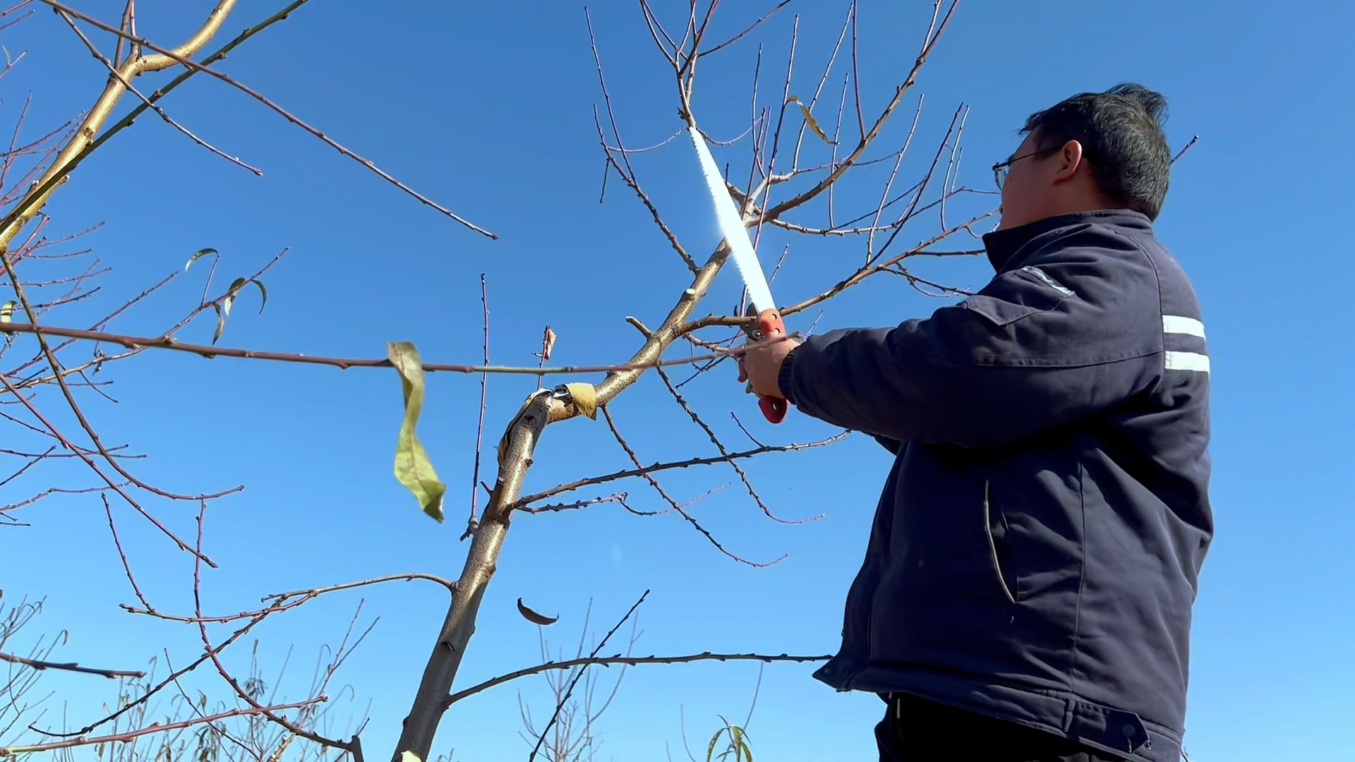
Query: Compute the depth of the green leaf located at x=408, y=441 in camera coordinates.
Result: 71.2 cm
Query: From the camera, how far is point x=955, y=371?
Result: 114.7 cm
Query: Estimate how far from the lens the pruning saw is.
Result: 163.5 cm
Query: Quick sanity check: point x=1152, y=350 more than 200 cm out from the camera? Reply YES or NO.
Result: NO
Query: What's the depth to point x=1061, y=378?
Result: 114.0 cm
